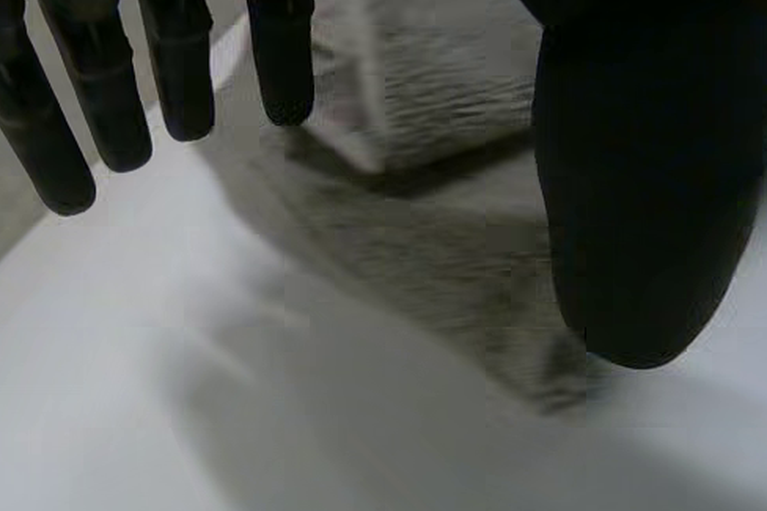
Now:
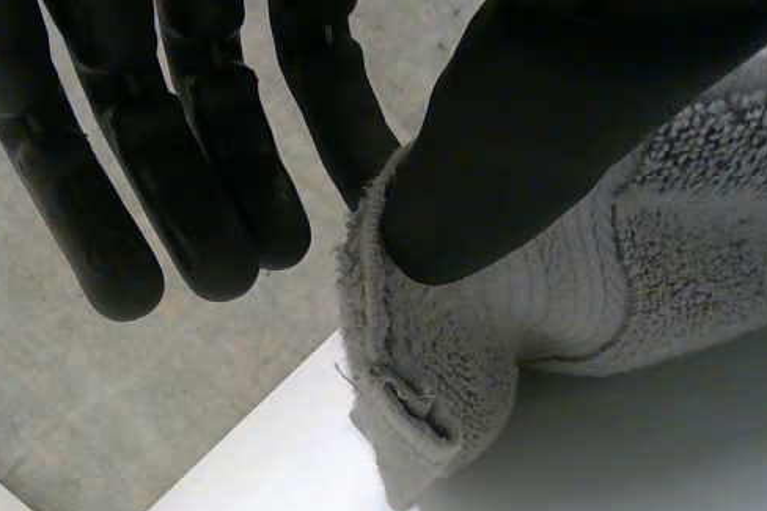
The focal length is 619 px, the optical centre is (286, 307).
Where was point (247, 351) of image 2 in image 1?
out of view
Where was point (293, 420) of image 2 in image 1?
[41, 263]
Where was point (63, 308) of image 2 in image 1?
out of view
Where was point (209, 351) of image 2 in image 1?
out of view
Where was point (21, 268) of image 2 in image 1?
out of view
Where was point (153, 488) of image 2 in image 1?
out of view
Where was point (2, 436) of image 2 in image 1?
out of view
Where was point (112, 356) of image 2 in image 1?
out of view
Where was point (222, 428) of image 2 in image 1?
out of view
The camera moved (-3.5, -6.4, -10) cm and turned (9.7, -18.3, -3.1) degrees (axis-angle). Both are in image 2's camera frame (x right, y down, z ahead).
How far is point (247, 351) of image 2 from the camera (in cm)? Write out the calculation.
Same point in image 1: out of view, so can't triangulate
Depth by eye ~ 68.0 cm
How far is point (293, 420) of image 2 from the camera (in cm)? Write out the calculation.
Same point in image 1: (41, 263)
Lens distortion: small
Without the rotation = (41, 263) rotated by (-9.7, 18.3, 3.1) degrees = (250, 361)
Parallax in y = 361 - 420 = -59 px
Pixels from centre = 361 - 307 = 54 px
Depth = (focal length * move down - pixels from centre * move ahead) / parallax = (619 * (-6.4) - 54 * (-10)) / (-59) = (-3961.6 - (-540)) / (-59) = -3421.6 / (-59) = 58.0 cm
